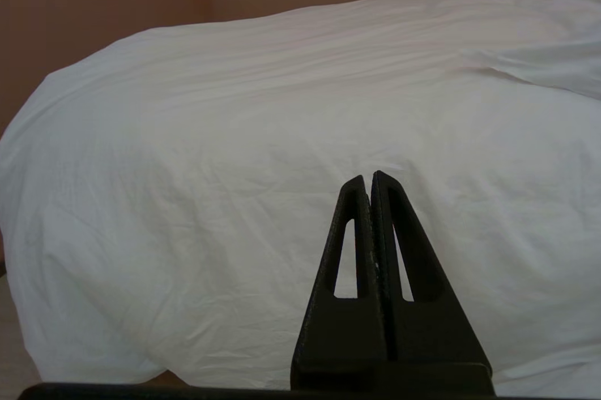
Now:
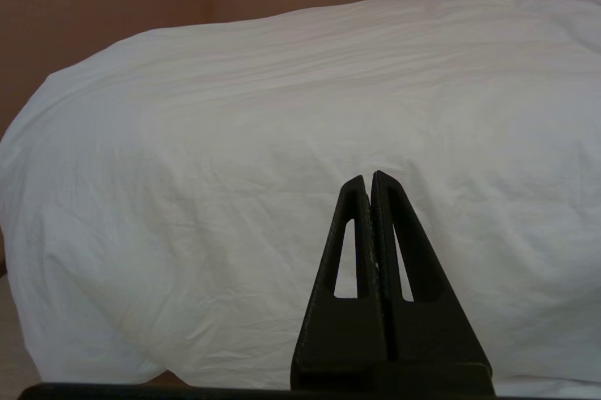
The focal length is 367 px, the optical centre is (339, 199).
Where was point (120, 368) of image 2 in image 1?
[120, 368]
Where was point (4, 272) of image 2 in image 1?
[3, 273]
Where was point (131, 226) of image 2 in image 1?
[130, 226]
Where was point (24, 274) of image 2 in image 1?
[23, 274]
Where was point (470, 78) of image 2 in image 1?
[470, 78]
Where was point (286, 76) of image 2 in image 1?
[285, 75]
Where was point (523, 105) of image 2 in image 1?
[523, 104]
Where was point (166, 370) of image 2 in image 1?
[166, 370]
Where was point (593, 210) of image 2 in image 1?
[593, 209]
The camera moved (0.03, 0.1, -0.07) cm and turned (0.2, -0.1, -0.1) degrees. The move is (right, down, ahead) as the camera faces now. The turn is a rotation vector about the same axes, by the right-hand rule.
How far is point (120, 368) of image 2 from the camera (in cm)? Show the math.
In image 1: (120, 368)
Lens distortion: small
Corrected for the turn = (120, 368) rotated by (-0.2, 0.1, 0.1) degrees = (120, 369)
Parallax in y = 369 - 368 = 1 px, too small to triangulate
Estimated depth ≈ 53.6 cm
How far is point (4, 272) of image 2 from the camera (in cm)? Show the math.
In image 1: (3, 273)
Lens distortion: too large to triangulate
Estimated depth ≈ 119.1 cm
